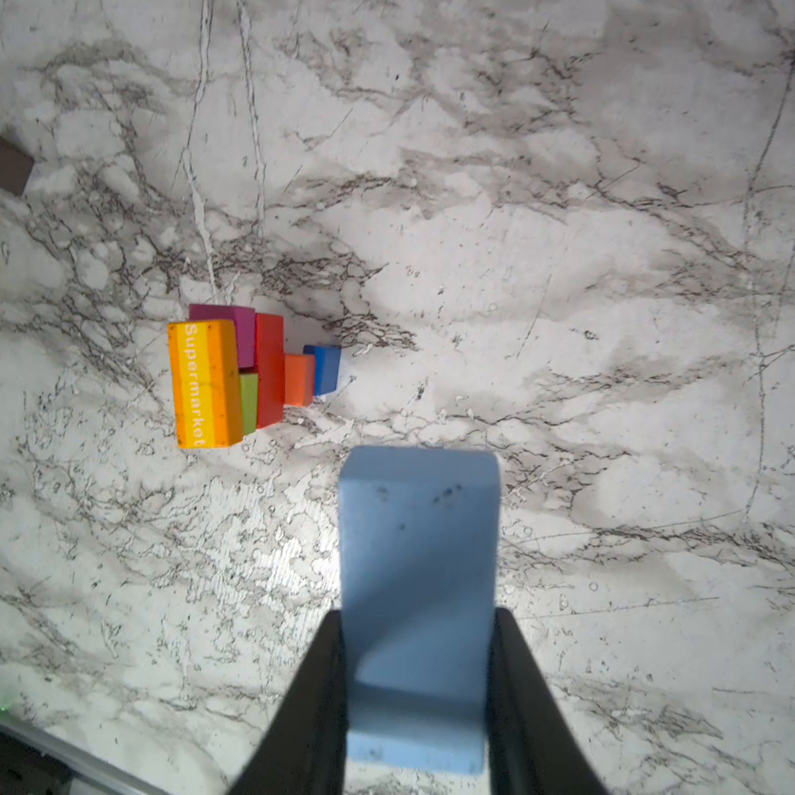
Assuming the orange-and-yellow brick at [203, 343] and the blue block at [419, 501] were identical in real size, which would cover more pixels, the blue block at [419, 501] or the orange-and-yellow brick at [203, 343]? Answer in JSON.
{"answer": "the blue block"}
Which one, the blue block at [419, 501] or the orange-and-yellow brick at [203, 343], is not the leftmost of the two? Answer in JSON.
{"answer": "the blue block"}
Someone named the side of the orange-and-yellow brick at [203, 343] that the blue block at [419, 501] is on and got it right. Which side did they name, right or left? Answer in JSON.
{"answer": "right"}
